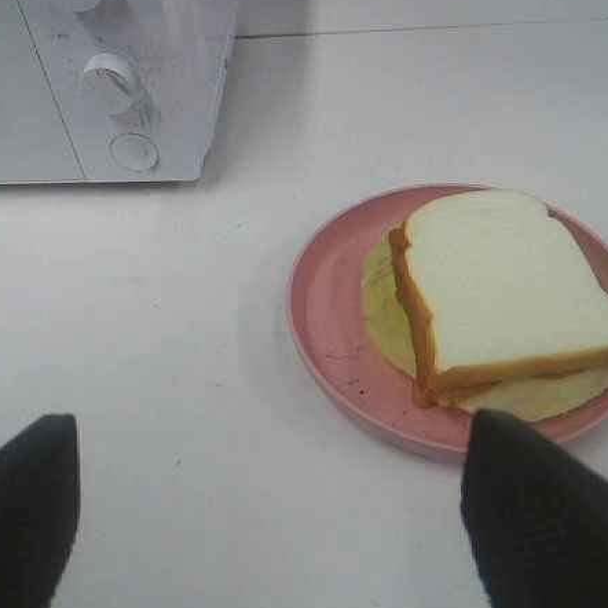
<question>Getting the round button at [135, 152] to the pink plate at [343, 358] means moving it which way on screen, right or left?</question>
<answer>right</answer>
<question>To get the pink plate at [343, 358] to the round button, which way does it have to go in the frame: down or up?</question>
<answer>up</answer>
